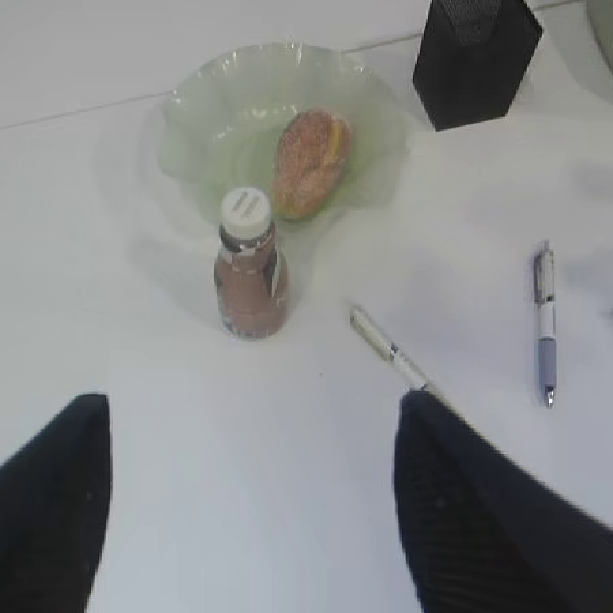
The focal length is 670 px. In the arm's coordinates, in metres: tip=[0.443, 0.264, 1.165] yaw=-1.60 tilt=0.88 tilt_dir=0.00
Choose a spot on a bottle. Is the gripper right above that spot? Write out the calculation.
Bottle: at (249, 264)
Going straight down, the gripper lands at: (264, 588)
Offset right in the picture ≈ -0.007 m
Offset up in the picture ≈ 0.190 m
Picture right, in the arm's axes = (cos(yaw), sin(yaw)) = (cos(-1.60), sin(-1.60)) = (-0.029, -1.000)
Picture up, in the arm's axes = (-sin(yaw), cos(yaw)) = (1.000, -0.029)
Move = offset right · picture right + offset up · picture up = -0.007 · (-0.029, -1.000) + 0.190 · (1.000, -0.029) = (0.190, 0.001) m
Goal = tip + move = (0.443, 0.264) + (0.190, 0.001) = (0.633, 0.265) m
Length of the move = √(0.190² + 0.001²) = 0.190 m
Lined up (within 0.02 m)? 0.190 ≥ 0.02, so no
